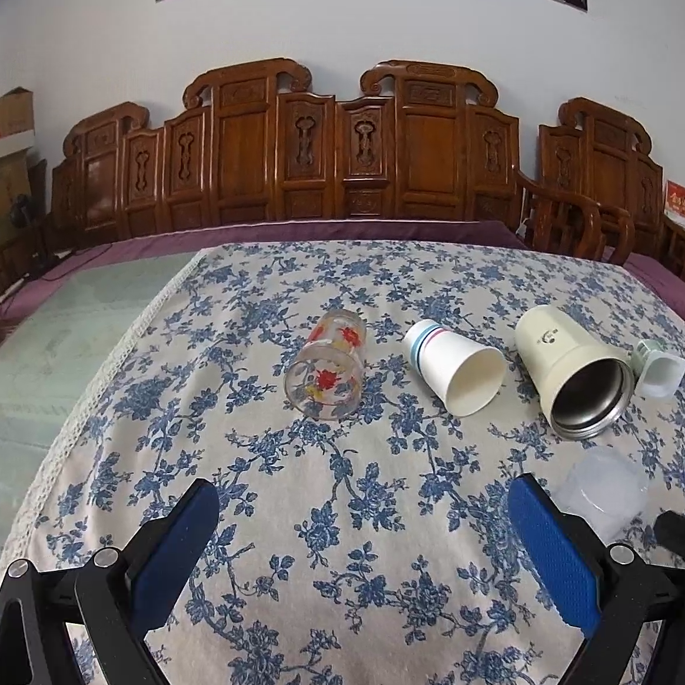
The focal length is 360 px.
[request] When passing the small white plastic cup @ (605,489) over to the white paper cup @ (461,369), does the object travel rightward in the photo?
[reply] no
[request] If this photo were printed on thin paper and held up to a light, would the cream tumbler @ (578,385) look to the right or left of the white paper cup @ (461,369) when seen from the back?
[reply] left
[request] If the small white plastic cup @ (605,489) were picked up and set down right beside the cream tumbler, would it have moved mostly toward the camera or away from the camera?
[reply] away from the camera
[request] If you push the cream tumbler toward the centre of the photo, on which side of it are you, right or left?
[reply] right
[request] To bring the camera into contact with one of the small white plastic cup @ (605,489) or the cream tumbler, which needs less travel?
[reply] the small white plastic cup
